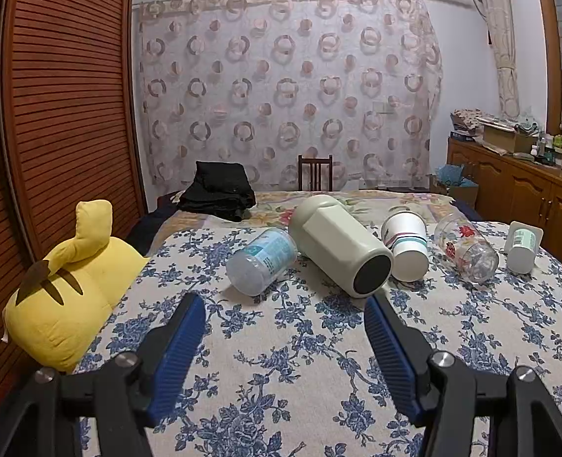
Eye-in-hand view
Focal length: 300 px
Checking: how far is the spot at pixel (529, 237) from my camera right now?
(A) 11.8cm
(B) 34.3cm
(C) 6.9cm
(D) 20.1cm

B

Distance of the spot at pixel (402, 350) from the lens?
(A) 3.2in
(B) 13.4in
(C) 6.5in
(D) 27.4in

A

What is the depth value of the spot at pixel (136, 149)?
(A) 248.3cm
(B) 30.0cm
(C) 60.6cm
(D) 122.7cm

D

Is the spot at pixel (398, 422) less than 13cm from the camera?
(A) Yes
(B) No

B

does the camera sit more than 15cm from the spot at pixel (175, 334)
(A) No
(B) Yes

A

